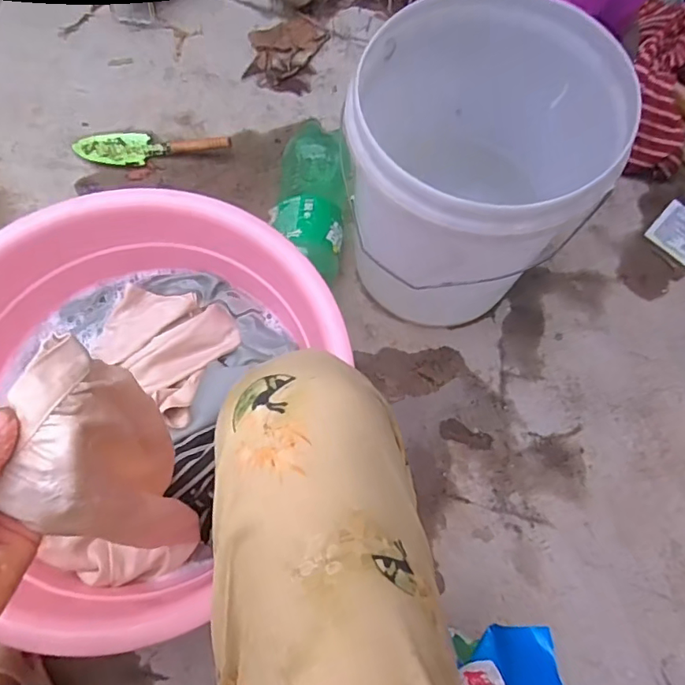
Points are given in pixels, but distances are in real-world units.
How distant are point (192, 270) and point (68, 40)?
1.887 feet

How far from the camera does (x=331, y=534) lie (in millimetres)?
264

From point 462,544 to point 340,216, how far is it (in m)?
0.48

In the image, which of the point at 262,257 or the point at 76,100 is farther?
the point at 76,100

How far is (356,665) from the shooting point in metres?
0.26

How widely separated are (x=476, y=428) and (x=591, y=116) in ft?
1.34

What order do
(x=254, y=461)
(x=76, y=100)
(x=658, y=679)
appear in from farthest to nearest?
(x=76, y=100)
(x=658, y=679)
(x=254, y=461)

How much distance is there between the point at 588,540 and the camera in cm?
68.5

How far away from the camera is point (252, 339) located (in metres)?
0.67

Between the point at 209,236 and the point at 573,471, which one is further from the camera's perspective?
the point at 573,471

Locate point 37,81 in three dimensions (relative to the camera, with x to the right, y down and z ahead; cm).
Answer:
(-53.2, -45.5, 89.4)

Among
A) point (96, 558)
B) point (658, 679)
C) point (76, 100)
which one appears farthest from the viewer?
point (76, 100)

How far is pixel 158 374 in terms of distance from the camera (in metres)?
0.64

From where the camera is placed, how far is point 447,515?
27.00 inches

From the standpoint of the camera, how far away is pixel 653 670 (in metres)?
0.64

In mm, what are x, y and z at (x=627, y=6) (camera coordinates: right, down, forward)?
(329, -389, 615)

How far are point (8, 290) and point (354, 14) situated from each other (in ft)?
2.56

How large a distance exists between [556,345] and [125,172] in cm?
73.0

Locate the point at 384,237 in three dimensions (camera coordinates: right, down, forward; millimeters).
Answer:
(49, -123, 611)

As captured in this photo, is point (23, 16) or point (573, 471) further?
point (23, 16)

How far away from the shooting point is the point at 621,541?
2.246ft

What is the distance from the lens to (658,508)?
2.295ft

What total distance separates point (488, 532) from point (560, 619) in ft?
0.42
